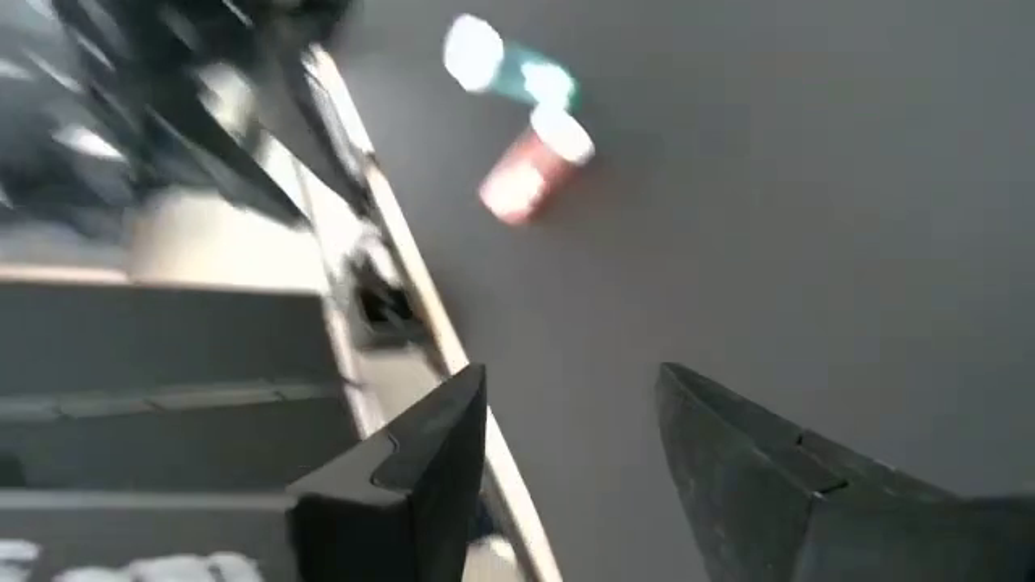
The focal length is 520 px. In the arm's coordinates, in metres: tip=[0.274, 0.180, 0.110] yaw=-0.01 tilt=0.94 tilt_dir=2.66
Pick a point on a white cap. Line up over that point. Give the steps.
White cap: at (473, 55)
Going straight down, the gripper lands at: (809, 350)
Gap right in the picture ≈ -0.121 m
Gap up in the picture ≈ 0.130 m
Picture right, in the arm's axes = (cos(yaw), sin(yaw)) = (cos(-0.01), sin(-0.01)) = (1.000, -0.010)
Picture up, in the arm's axes = (-sin(yaw), cos(yaw)) = (0.010, 1.000)
Move = gap right × picture right + gap up × picture up = -0.121 × (1.000, -0.010) + 0.130 × (0.010, 1.000) = (-0.120, 0.131) m
Goal = tip + move = (0.274, 0.180) + (-0.120, 0.131) = (0.154, 0.311) m
Distance to move = √((-0.120)² + 0.131²) = 0.178 m
Lined up before moving (within 0.02 m)? 0.178 ≥ 0.02, so no
